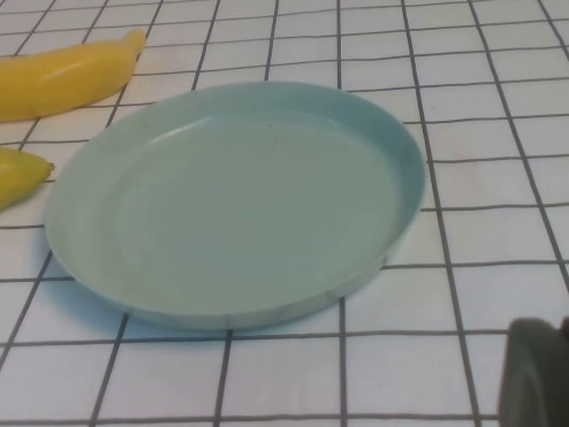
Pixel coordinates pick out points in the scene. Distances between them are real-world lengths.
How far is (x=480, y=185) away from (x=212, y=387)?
179mm

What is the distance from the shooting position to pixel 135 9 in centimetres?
60.3

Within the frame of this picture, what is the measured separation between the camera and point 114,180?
0.40m

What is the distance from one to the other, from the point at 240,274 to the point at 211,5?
0.34 meters

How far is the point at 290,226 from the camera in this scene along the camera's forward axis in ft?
1.16

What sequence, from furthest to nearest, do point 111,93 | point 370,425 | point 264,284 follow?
point 111,93, point 264,284, point 370,425

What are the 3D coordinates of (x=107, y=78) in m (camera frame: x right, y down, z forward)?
(-0.118, -0.090, 0.474)

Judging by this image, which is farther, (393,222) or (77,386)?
(393,222)

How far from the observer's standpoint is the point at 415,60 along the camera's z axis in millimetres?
484

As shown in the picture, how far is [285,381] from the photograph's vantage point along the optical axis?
0.918 feet

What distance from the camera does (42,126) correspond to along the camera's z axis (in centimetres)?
46.0

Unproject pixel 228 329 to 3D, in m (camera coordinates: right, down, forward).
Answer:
(-0.025, 0.051, 0.305)

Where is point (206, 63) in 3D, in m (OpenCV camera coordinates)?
(-0.056, -0.108, 0.511)

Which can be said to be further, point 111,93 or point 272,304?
point 111,93

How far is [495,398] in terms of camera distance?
264mm

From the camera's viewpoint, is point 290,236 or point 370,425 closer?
point 370,425

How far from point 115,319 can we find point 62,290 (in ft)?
0.12

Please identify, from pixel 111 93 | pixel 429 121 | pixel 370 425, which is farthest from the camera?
pixel 111 93

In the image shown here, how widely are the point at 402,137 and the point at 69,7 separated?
1.217 feet

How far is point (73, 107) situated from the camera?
1.543ft

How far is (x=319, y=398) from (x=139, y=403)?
7.2 cm

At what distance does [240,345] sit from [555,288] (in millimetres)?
140

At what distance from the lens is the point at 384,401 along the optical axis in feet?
0.88
